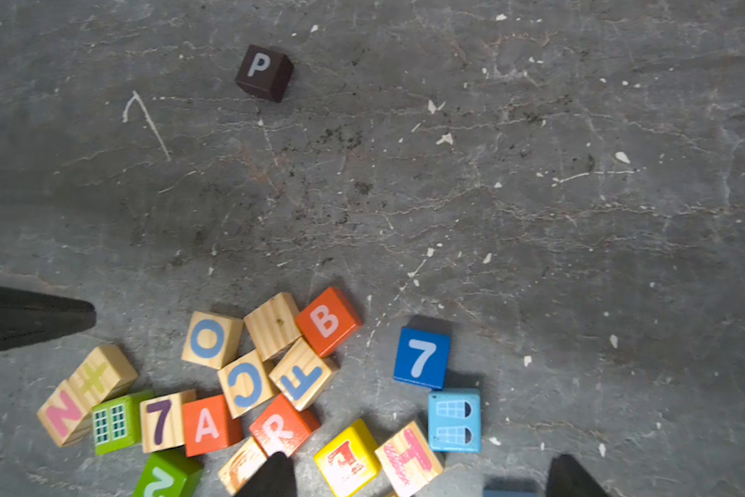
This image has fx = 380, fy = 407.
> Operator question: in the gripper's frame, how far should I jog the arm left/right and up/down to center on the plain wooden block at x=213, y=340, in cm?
13.8 cm to the left; 6.5 cm down
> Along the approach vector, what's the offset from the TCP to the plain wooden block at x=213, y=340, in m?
0.129 m
